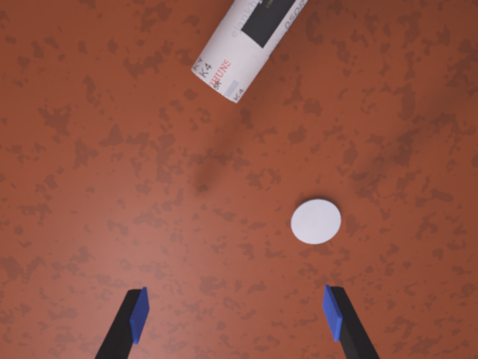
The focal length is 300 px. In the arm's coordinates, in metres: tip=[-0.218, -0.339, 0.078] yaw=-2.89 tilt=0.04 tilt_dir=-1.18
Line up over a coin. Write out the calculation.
Coin: at (315, 221)
Spot straight below the gripper: (236, 237)
Error right in the image: about 0.038 m
Error up in the image: about 0.010 m
Image right, in the arm's axes = (cos(yaw), sin(yaw)) = (cos(-2.89), sin(-2.89)) = (-0.969, -0.249)
Image up, in the arm's axes = (-sin(yaw), cos(yaw)) = (0.249, -0.969)
Move = error right * image right + error up * image up = 0.038 * (-0.969, -0.249) + 0.010 * (0.249, -0.969) = (-0.034, -0.019) m
Goal = tip + move = (-0.218, -0.339) + (-0.034, -0.019) = (-0.252, -0.358) m
Length of the move = sqrt((-0.034)^2 + (-0.019)^2) = 0.039 m
Already lined up (within 0.02 m)? 0.039 >= 0.02, so no
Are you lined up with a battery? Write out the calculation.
Battery: at (244, 43)
Spot straight below the gripper: (236, 237)
Error right in the image: about 0.003 m
Error up in the image: about 0.086 m
Image right, in the arm's axes = (cos(yaw), sin(yaw)) = (cos(-2.89), sin(-2.89)) = (-0.969, -0.249)
Image up, in the arm's axes = (-sin(yaw), cos(yaw)) = (0.249, -0.969)
Move = error right * image right + error up * image up = 0.003 * (-0.969, -0.249) + 0.086 * (0.249, -0.969) = (0.019, -0.084) m
Goal = tip + move = (-0.218, -0.339) + (0.019, -0.084) = (-0.199, -0.423) m
Length of the move = sqrt(0.019^2 + (-0.084)^2) = 0.086 m
Lined up (within 0.02 m)? 0.086 >= 0.02, so no
